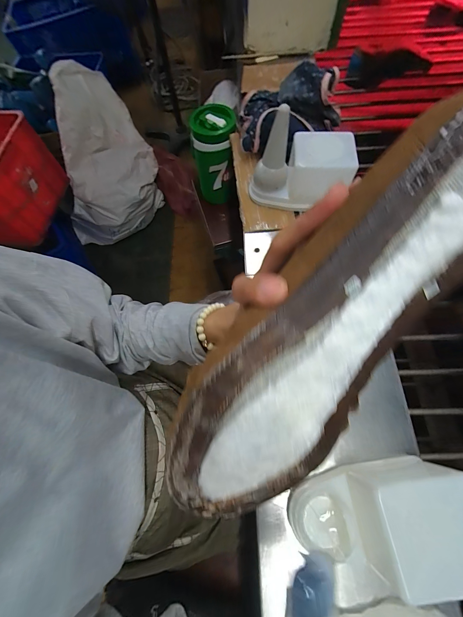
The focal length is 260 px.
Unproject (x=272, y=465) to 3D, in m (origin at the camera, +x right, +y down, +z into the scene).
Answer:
(0.025, 0.094, 0.155)

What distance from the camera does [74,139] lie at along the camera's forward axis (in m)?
1.145

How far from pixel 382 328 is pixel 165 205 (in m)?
1.642

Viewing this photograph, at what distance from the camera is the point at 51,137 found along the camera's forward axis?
133.9 centimetres

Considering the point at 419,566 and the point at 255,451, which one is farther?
the point at 419,566

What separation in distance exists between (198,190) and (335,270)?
2.683 feet

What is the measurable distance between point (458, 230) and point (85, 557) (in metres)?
0.378

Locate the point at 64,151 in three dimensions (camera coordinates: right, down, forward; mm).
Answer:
(-747, -703, 1158)

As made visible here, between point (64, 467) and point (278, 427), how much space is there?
22.3cm

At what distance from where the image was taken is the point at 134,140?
4.124ft

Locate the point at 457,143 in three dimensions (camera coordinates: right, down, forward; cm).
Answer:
(9.0, -6.6, 10.3)

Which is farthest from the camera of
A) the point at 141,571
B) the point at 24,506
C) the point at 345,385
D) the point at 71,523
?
the point at 141,571

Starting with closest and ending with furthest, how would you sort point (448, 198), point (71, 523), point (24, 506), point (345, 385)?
point (448, 198) → point (345, 385) → point (24, 506) → point (71, 523)

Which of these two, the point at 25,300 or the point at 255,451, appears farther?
the point at 25,300

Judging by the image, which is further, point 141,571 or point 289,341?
point 141,571

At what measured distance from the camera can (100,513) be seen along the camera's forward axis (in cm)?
27.1

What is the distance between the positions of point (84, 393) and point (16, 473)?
2.89 inches

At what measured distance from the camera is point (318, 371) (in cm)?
12.8

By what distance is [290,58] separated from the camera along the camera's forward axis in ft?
2.605

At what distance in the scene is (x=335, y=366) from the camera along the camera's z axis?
0.424 feet

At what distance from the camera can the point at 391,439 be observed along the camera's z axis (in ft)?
1.264

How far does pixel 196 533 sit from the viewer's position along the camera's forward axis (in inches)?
17.37

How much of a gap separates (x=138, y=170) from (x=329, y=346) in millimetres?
1461
